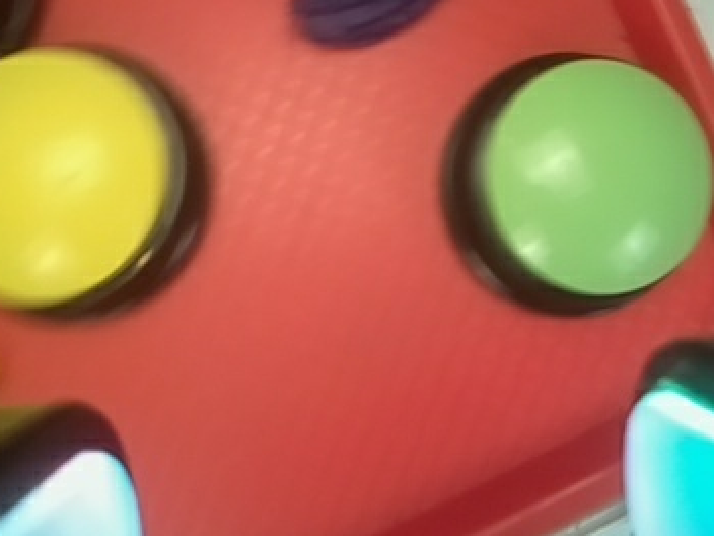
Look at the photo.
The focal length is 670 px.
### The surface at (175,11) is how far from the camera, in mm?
Somewhere near 222 mm.

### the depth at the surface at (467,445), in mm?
228 mm from the camera.

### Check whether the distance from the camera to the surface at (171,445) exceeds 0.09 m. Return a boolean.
True

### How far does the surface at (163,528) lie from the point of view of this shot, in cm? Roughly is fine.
Its depth is about 22 cm.

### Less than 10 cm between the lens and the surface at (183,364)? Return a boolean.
False

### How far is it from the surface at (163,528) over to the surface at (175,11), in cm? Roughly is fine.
approx 17 cm

